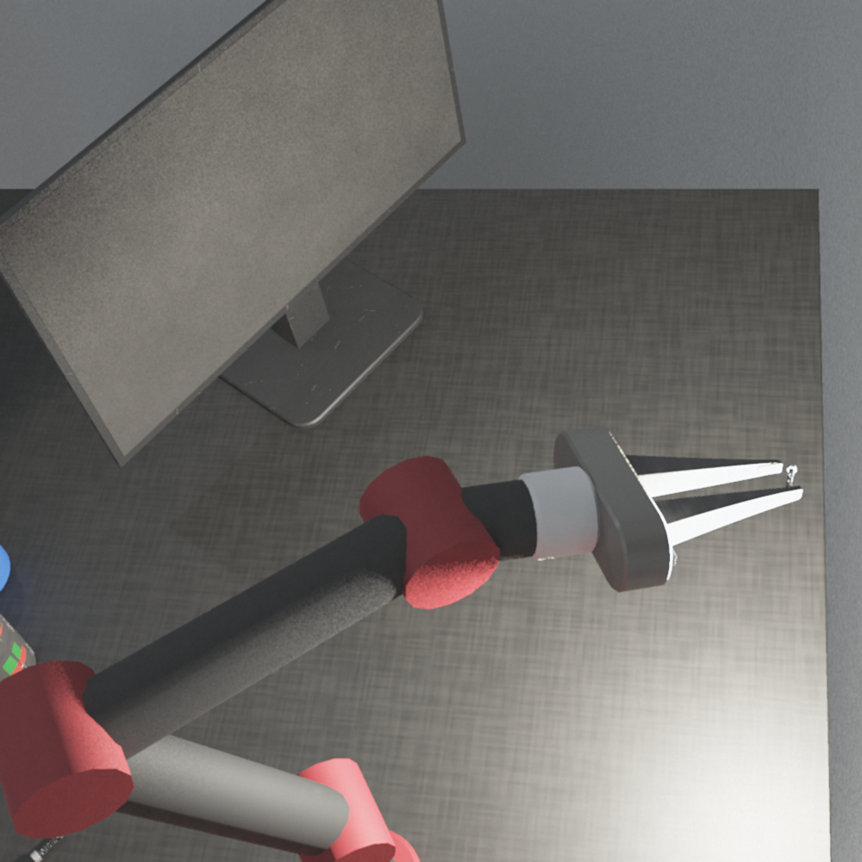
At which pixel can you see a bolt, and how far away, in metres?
[43, 849], 1.286 metres

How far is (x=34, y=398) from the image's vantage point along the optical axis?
5.316ft

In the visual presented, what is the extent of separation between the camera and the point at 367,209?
5.066 feet

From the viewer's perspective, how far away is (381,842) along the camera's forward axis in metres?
1.043

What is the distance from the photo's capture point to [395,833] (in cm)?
125.3

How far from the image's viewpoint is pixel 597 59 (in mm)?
2775

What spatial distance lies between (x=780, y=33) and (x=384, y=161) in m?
1.521

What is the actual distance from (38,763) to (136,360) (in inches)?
25.83

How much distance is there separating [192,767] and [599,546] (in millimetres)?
312

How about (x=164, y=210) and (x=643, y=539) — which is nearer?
(x=643, y=539)

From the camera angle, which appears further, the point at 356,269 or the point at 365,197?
the point at 356,269

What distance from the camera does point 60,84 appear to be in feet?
9.798

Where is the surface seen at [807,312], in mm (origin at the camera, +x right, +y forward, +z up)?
(426, 1524, 134)

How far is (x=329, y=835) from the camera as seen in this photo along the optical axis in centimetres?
102.5

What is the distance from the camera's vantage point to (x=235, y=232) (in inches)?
54.59

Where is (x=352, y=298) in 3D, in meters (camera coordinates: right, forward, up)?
(-0.094, 1.623, 0.160)

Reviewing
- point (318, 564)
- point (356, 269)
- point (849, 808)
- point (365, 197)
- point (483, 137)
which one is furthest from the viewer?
point (483, 137)

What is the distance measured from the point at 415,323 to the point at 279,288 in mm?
183
